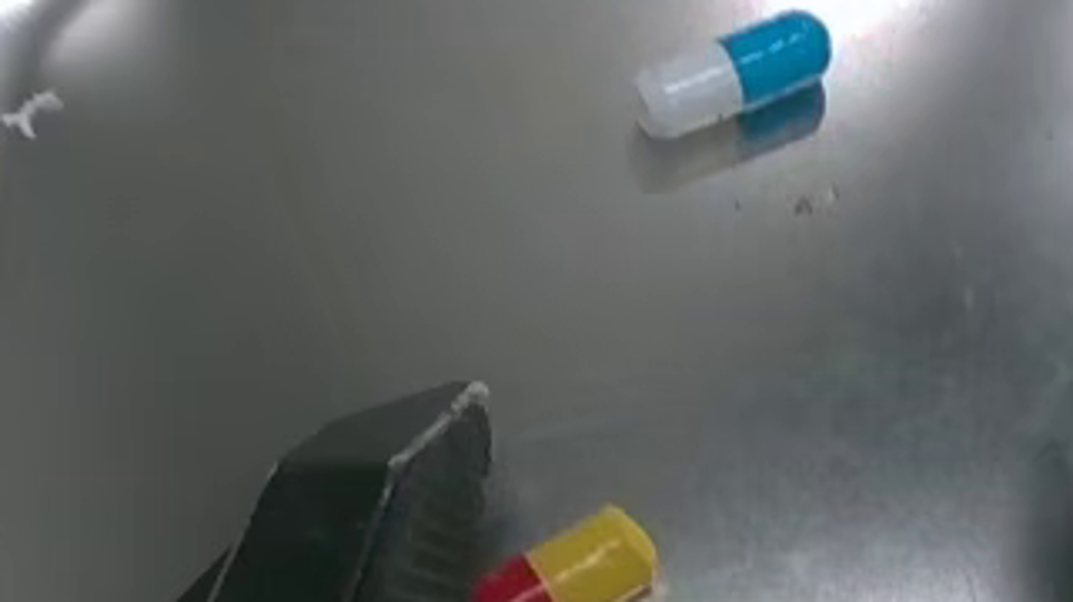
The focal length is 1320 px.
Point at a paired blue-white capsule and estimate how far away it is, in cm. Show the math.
Position in the image: (770, 58)
Endpoints: (639, 111), (826, 39)
Apparent size = √((826 - 639)² + (111 - 39)²) = 200 px
True size ≈ 1.9 cm
Depth = focal length · true size / apparent size = 1320 · 1.9 / 200 = 12.5 cm
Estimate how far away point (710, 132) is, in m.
0.125
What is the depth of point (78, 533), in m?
0.106
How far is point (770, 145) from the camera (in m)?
0.123
